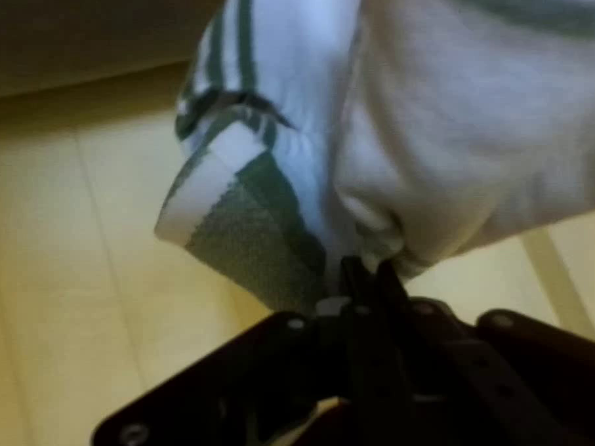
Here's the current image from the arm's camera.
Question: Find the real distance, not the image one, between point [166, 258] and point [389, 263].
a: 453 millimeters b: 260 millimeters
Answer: b

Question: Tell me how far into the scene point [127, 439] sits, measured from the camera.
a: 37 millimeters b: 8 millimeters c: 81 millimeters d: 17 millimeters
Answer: c

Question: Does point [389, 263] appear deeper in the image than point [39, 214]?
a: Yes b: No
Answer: b

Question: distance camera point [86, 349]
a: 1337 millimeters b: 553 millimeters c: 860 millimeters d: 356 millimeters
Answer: d

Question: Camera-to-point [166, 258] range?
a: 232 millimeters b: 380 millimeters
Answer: b

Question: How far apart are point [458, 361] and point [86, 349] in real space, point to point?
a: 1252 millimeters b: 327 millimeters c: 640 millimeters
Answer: b

